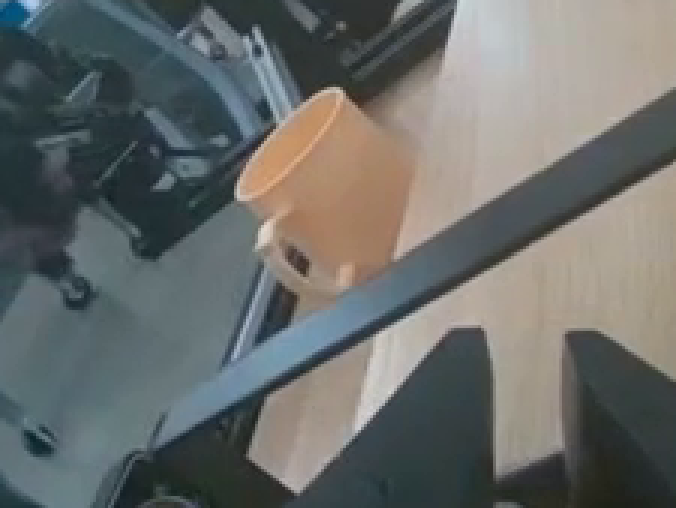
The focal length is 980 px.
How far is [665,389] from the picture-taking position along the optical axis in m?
0.086

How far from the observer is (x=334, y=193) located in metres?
0.541

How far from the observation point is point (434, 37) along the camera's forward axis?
2.742 ft

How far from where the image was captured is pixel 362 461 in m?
0.074

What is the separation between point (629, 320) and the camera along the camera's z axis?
141 millimetres

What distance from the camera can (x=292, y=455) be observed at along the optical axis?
0.519m

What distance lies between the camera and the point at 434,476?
0.071m

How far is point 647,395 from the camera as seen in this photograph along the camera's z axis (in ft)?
0.280

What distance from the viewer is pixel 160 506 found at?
0.360 m

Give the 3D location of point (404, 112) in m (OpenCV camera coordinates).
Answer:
(0.055, -0.112, 0.772)
